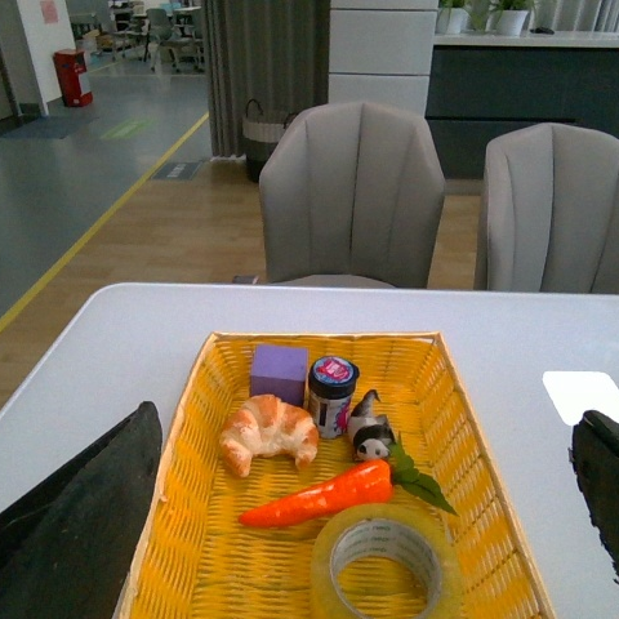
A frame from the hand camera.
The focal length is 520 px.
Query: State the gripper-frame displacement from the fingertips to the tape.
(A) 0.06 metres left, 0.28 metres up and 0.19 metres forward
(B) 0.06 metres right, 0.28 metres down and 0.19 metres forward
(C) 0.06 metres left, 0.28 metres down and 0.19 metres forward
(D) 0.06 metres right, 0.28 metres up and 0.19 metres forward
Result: B
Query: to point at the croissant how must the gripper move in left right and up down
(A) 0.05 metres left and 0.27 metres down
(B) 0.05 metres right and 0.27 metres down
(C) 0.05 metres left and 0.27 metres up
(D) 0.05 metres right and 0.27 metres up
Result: A
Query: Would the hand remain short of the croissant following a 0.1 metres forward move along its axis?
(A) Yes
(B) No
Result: A
